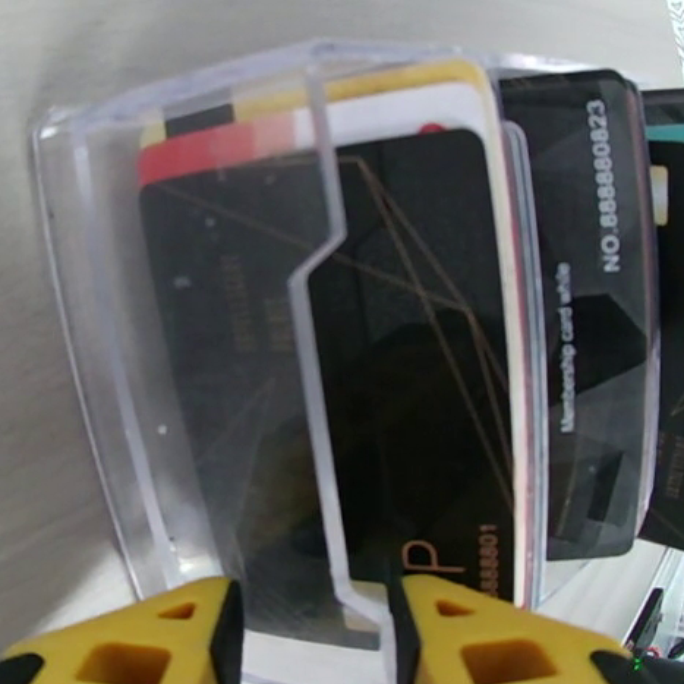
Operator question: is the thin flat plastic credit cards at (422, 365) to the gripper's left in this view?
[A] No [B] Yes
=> [A]
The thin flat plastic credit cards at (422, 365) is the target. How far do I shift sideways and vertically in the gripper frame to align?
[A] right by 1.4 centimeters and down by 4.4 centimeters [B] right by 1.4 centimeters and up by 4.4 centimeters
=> [B]
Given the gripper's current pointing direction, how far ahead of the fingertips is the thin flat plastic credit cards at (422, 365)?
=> 0.8 centimeters
